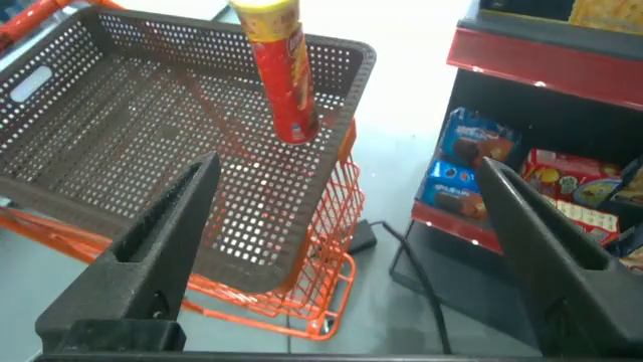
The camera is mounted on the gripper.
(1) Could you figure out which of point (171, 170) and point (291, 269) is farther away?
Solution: Point (171, 170).
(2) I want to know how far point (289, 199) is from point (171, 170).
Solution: 182 millimeters.
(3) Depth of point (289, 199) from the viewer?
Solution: 430 millimeters.
